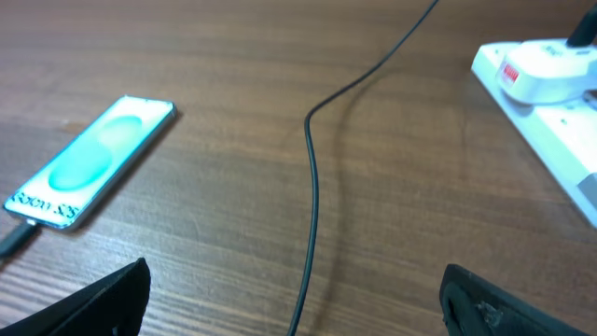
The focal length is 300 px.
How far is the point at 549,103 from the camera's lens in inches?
9.36

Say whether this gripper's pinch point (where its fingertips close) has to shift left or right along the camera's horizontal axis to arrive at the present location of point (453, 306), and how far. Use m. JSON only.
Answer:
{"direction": "right", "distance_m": 0.046}

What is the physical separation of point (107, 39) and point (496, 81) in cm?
48.6

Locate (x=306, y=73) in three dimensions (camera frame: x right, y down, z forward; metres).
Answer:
(0.012, -0.104, 0.335)

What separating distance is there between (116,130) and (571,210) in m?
0.362

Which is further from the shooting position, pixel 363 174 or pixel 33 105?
pixel 33 105

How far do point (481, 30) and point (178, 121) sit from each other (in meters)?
0.386

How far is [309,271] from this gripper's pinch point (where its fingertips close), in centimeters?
9.1

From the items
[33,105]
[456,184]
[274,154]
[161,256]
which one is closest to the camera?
[161,256]

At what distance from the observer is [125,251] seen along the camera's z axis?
201 mm

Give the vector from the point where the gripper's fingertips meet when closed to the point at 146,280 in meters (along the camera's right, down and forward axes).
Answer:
(-0.046, 0.001, -0.001)

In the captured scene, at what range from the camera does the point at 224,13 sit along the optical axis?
46.2cm

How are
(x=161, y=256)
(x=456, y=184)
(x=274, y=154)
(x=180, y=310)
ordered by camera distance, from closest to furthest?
(x=180, y=310)
(x=161, y=256)
(x=456, y=184)
(x=274, y=154)

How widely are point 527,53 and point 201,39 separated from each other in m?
0.364

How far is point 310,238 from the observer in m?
0.197

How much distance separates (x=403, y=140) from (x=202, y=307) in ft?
0.646

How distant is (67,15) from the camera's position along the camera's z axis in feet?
1.620

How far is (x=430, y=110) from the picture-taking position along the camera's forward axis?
0.926 feet

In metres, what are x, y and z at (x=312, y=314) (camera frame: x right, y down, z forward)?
(0.009, 0.082, 0.169)

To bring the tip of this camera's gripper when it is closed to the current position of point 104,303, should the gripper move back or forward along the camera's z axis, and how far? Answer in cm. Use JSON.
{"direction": "back", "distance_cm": 2.2}

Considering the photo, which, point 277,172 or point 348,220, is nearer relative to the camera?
point 348,220

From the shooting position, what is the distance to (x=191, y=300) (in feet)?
0.582

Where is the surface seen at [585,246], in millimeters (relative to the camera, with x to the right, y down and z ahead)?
(180, 50, 187)

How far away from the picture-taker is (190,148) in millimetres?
263

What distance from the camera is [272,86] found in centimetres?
32.2

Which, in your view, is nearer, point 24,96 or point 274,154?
point 274,154

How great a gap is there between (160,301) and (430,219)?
179 mm
